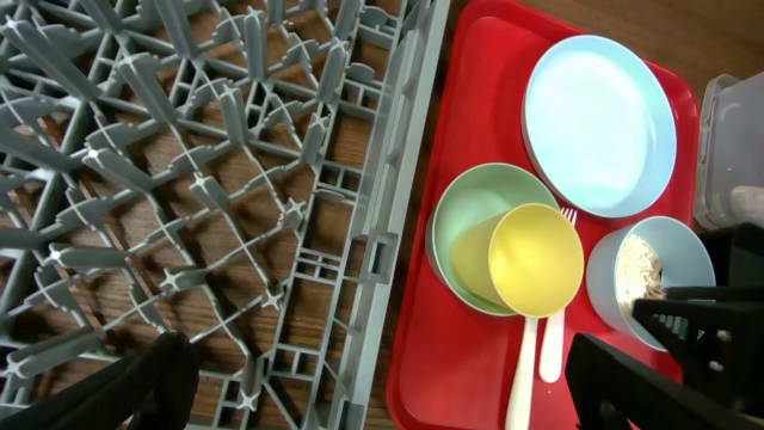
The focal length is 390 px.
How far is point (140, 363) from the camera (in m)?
0.07
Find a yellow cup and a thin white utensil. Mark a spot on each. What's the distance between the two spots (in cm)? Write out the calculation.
Yellow cup: at (518, 252), depth: about 32.0 cm
Thin white utensil: at (550, 362), depth: about 34.6 cm
Difference across the image: about 10.8 cm
Depth difference = 34.6 - 32.0 = 2.6 cm
Distance = sqrt(difference across the image^2 + depth difference^2) = sqrt(10.8^2 + 2.6^2) = 11.1 cm
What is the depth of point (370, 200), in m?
0.27
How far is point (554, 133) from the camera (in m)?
0.38
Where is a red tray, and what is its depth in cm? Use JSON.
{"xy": [457, 345], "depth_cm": 33.2}
